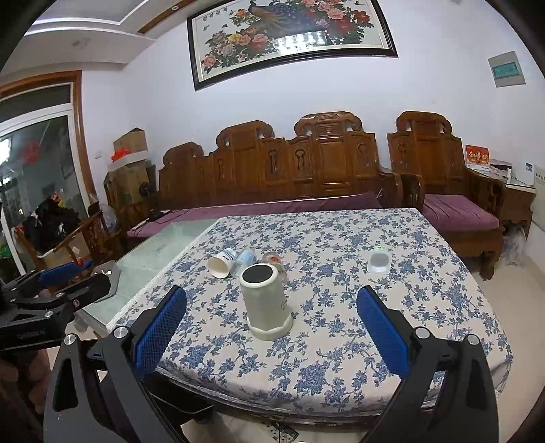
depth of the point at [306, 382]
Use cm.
27.1 centimeters
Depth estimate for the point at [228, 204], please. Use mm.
1833 millimeters
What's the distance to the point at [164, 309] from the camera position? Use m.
0.089 meters
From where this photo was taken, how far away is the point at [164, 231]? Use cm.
109.6 centimeters
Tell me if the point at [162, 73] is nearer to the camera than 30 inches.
No
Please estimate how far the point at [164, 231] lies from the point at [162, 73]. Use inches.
72.9 inches
